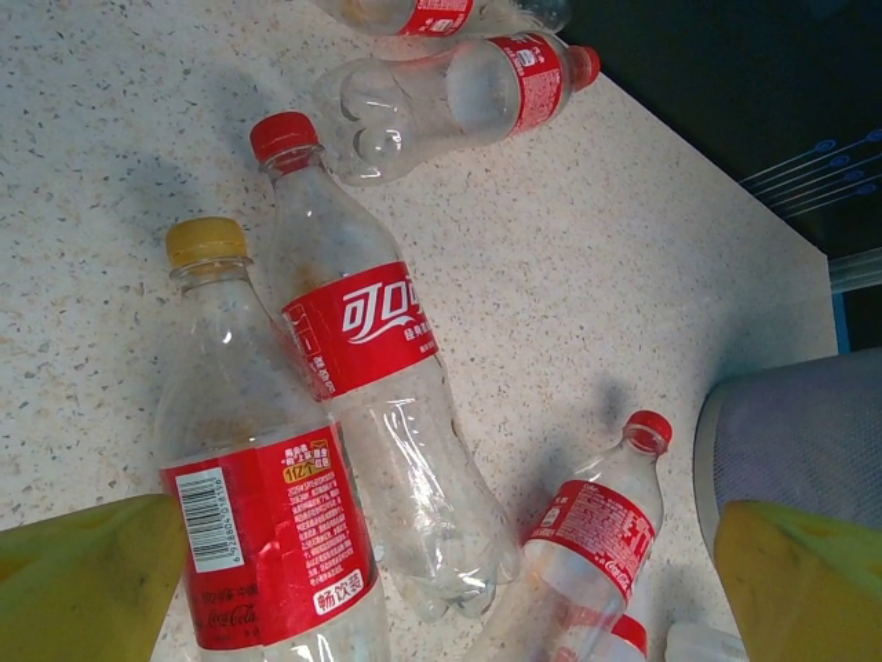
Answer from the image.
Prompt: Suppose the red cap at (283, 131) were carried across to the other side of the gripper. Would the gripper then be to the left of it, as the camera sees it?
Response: yes

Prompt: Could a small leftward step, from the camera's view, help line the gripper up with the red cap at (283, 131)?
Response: yes

